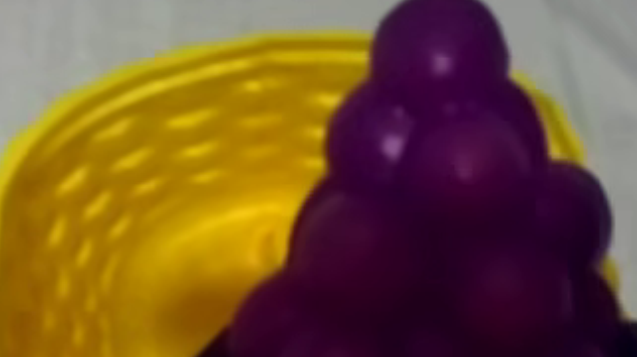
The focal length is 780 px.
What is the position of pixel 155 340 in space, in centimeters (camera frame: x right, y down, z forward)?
(-6.5, 6.3, 29.4)

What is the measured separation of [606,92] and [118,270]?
233 millimetres

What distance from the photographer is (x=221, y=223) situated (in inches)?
12.32

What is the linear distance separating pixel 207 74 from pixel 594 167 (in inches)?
7.38

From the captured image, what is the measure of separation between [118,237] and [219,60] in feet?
0.297

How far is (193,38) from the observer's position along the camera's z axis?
0.346m

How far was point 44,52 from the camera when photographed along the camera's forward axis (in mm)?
341

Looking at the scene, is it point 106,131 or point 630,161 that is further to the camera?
point 630,161

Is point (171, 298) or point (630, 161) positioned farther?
point (630, 161)

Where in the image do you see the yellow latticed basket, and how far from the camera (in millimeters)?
(102, 260), 277 millimeters

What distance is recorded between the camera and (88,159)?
0.789ft

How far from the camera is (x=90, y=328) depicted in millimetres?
265

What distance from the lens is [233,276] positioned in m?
0.305

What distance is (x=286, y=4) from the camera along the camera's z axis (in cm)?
35.4

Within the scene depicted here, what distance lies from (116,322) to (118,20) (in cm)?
14.1

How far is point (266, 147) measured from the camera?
0.288m

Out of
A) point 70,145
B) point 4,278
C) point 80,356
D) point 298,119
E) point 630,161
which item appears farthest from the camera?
point 630,161

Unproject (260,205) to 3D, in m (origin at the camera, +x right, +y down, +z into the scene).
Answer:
(-0.023, 0.011, 0.315)
